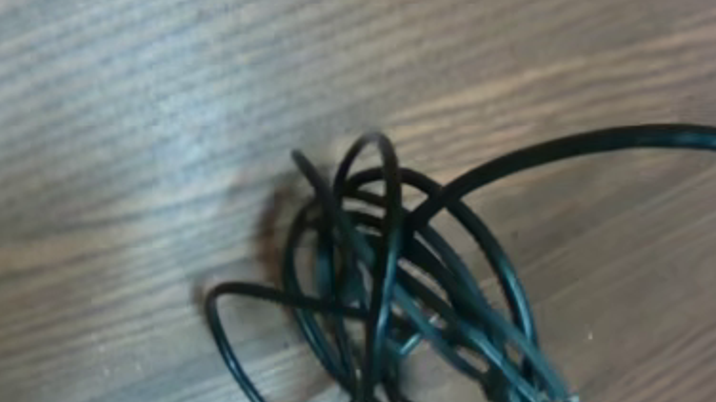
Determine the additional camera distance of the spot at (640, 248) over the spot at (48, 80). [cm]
Depth-wise, the spot at (640, 248) exceeds the spot at (48, 80) by 11.9 centimeters.
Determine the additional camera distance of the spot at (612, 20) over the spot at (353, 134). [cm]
Depth-wise, the spot at (612, 20) exceeds the spot at (353, 134) by 5.3 centimeters.
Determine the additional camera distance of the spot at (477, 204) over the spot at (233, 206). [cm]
Depth-wise, the spot at (477, 204) exceeds the spot at (233, 206) by 4.7 centimeters.
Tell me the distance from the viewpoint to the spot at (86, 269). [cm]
Along the camera's viewing axis, the spot at (86, 269) is 23.7 centimeters out.
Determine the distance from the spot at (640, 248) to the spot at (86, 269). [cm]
Straight-line distance, the spot at (640, 248) to the spot at (86, 269): 28.1 centimeters.
